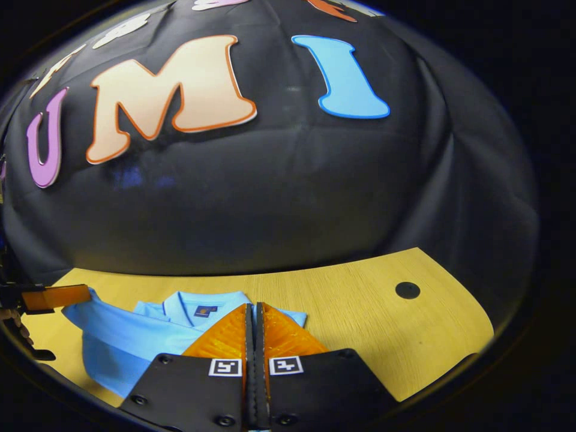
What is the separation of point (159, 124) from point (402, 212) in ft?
1.88

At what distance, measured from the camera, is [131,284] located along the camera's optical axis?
0.32m

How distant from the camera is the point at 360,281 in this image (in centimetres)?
34.9

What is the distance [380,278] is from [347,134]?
32.7cm

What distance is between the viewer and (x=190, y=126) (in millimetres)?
265

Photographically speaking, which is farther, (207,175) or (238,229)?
(238,229)

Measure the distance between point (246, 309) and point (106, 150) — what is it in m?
0.40

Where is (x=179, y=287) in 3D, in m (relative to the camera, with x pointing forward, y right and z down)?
(0.335, -0.226, 0.176)

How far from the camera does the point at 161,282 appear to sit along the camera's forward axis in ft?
1.12

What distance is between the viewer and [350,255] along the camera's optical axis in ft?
1.41

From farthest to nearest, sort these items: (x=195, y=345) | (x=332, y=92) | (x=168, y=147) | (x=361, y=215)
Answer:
(x=361, y=215) > (x=332, y=92) > (x=168, y=147) > (x=195, y=345)

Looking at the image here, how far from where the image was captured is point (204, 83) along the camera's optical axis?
0.24 meters

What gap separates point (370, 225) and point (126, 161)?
1.743 feet

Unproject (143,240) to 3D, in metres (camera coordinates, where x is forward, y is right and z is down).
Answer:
(0.314, -0.301, 0.059)

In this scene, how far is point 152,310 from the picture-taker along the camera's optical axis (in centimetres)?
25.0

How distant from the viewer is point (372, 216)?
15.93 inches

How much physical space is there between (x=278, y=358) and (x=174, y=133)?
0.36m

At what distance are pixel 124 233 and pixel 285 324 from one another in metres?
0.40

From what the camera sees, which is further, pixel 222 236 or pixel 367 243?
pixel 367 243

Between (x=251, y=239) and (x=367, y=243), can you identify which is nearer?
(x=251, y=239)

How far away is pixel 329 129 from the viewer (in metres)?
0.32

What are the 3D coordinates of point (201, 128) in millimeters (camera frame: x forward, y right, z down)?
(272, -141, -173)

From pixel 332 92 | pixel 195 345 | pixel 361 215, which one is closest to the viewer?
pixel 195 345
